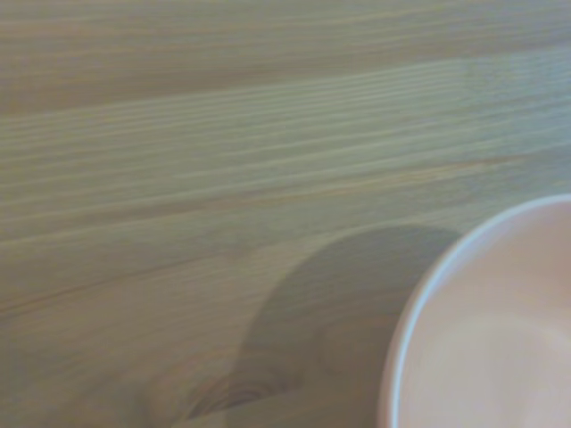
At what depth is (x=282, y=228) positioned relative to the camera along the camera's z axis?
0.611ft

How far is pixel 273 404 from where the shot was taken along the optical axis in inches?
6.57

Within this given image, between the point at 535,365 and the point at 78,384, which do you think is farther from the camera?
the point at 535,365

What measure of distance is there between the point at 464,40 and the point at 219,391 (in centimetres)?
17.0

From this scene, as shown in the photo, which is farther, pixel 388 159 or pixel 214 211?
pixel 388 159

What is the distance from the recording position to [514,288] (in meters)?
0.183

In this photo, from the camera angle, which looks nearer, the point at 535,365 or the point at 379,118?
the point at 535,365

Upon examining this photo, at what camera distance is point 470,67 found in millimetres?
225

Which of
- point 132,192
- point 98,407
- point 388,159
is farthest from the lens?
point 388,159

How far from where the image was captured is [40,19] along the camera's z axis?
0.194 metres

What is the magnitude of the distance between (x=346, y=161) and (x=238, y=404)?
3.60 inches

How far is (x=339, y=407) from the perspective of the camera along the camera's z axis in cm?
17.1

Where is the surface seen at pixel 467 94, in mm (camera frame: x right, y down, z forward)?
(73, -49, 221)

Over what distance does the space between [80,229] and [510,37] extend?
0.190 meters

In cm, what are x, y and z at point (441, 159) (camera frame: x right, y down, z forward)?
(5.9, -2.2, 20.8)

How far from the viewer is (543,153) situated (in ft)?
0.716

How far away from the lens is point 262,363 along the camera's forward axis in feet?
0.559

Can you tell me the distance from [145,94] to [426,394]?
13.7 centimetres

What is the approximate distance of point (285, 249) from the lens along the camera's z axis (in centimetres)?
18.4

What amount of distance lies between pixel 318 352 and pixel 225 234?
4.8 centimetres

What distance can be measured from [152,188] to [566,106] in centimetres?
17.1

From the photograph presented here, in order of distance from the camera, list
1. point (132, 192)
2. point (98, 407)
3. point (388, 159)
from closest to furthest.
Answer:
point (98, 407)
point (132, 192)
point (388, 159)

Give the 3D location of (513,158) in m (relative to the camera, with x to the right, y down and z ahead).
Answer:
(0.089, -0.023, 0.215)
